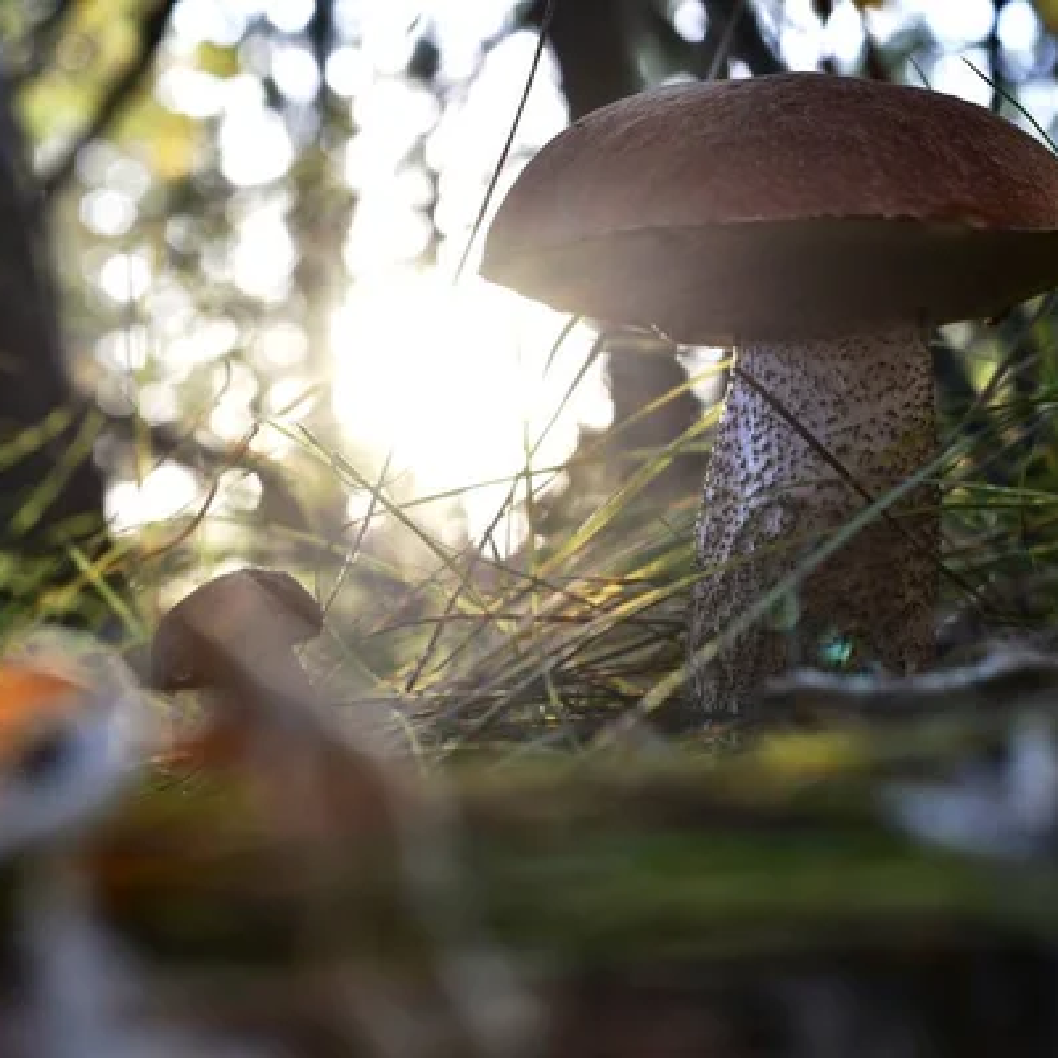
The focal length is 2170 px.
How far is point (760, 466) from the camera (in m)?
0.424
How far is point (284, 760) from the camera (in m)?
0.223
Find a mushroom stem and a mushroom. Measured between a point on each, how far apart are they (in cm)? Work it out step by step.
Mushroom stem: at (813, 503), depth ≈ 41.9 cm
Mushroom: at (800, 313), depth ≈ 43.3 cm
Offset across the image ≈ 3.8 cm
Depth offset = 43.3 − 41.9 = 1.4 cm
Straight-line distance = √(offset across the image² + depth offset²) = √(3.8² + 1.4²) = 4.0 cm
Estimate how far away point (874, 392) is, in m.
0.429
